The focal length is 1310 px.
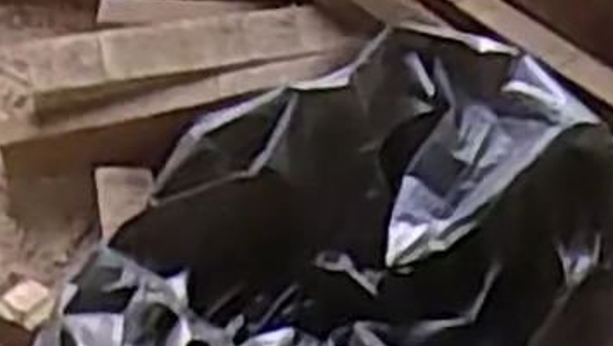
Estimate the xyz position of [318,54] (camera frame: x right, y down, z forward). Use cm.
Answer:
(0.7, -6.6, 73.9)

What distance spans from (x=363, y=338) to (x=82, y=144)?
243 mm

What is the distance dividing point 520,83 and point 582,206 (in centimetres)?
6.6

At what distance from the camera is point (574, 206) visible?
584 mm

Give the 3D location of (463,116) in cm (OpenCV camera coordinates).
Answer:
(7.2, -2.6, 59.6)

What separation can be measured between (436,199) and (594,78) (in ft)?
0.502

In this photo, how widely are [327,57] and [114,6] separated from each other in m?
0.147

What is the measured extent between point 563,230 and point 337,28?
0.207m

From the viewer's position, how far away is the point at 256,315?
0.587 metres

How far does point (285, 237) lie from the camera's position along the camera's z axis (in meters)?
0.626

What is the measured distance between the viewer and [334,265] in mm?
589

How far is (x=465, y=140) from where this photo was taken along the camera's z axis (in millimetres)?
591

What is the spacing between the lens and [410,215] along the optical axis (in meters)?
0.579

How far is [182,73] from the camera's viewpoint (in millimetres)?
729

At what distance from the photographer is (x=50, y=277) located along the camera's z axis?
690 millimetres

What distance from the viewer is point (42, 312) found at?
2.174 ft

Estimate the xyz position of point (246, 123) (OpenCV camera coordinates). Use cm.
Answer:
(-3.0, -2.5, 66.6)
